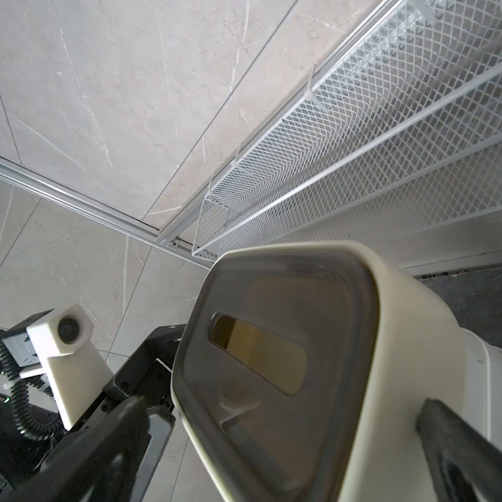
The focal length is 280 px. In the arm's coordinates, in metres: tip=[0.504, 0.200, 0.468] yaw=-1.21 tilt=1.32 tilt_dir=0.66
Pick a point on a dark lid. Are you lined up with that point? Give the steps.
Dark lid: at (253, 429)
Where the gripper would land if lowered straight down: (321, 420)
Offset right in the image ≈ -0.044 m
Offset up in the image ≈ 0.004 m
Image right, in the arm's axes = (cos(yaw), sin(yaw)) = (cos(-1.21), sin(-1.21)) = (0.353, -0.936)
Image up, in the arm's axes = (-sin(yaw), cos(yaw)) = (0.936, 0.353)
Move = offset right × image right + offset up × image up = -0.044 × (0.353, -0.936) + 0.004 × (0.936, 0.353) = (-0.012, 0.043) m
Target = tip + move = (0.504, 0.200) + (-0.012, 0.043) = (0.492, 0.243) m
Length of the move = √((-0.012)² + 0.043²) = 0.045 m
Lined up (within 0.02 m)? 0.045 ≥ 0.02, so no
